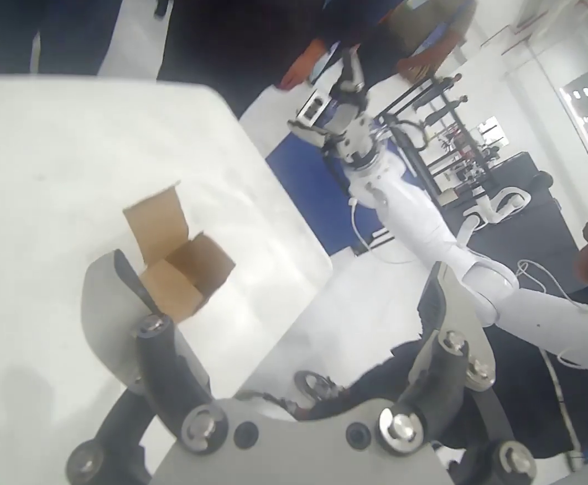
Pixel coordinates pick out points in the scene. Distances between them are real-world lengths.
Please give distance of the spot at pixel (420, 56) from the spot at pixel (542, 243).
They're about 3.391 m apart.
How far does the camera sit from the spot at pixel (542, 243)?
It's about 3.415 m away.
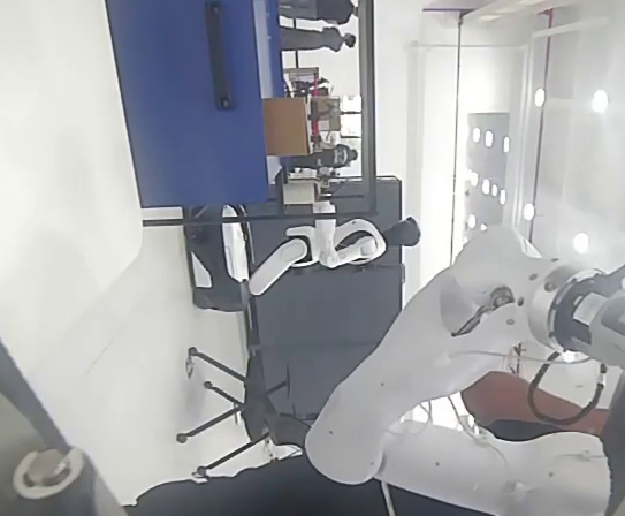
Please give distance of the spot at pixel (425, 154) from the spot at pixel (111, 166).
They're about 6.839 m apart.
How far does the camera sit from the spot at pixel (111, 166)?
It's about 0.636 m away.
